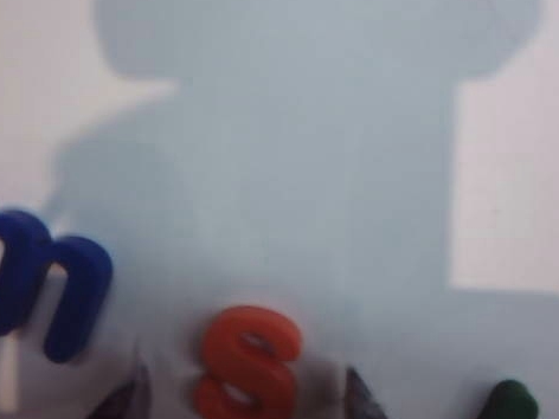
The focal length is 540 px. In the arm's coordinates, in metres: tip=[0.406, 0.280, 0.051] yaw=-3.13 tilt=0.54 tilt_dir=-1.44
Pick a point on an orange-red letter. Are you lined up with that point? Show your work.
Orange-red letter: pixel (249, 337)
Where the gripper would land: (250, 366)
Gap right in the image ~ 0.000 m
Gap up in the image ~ 0.005 m
Image right, in the arm's axes = (cos(yaw), sin(yaw)) = (cos(-3.13), sin(-3.13)) = (-1.000, -0.012)
Image up, in the arm's axes = (-sin(yaw), cos(yaw)) = (0.012, -1.000)
Move = gap right * image right + gap up * image up = 0.000 * (-1.000, -0.012) + 0.005 * (0.012, -1.000) = (0.000, -0.005) m
New position = tip + move = (0.406, 0.280) + (0.000, -0.005) = (0.406, 0.275) m
Distance to move = sqrt(0.000**2 + (-0.005)**2) = 0.005 m
Lined up (within 0.02 m)? 0.005 < 0.02, so yes
